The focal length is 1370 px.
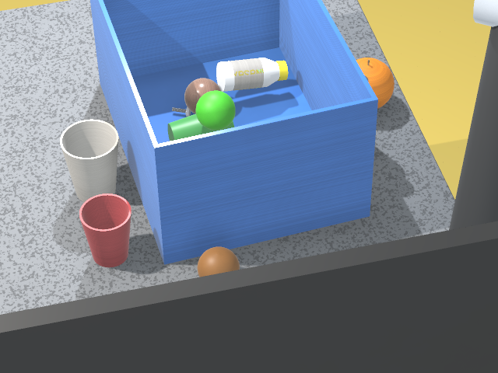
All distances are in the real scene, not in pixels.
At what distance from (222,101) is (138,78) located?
264mm

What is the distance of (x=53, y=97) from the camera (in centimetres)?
212.1

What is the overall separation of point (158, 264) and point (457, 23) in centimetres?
191.0

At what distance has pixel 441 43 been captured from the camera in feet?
11.56

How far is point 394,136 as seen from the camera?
80.67 inches

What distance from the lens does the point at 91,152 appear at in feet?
6.45

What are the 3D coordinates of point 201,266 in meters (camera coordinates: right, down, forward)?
(-0.063, 0.106, 1.813)

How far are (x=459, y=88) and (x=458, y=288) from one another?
7.187 feet

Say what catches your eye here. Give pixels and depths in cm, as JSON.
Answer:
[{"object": "ball", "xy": [217, 262], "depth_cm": 180.2}, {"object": "bottle", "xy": [250, 73], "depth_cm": 205.0}]

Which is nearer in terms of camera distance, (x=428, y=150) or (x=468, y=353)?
(x=468, y=353)

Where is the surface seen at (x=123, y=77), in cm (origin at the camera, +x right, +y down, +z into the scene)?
(-17.1, -14.8, 185.6)

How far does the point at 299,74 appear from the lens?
83.19 inches

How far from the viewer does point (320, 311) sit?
48.62 inches

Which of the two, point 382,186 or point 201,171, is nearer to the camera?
point 201,171

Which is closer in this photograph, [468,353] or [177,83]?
[468,353]

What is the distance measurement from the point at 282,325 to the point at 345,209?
686 millimetres

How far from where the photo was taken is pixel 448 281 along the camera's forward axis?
4.095 feet

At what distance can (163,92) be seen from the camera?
2.12 metres
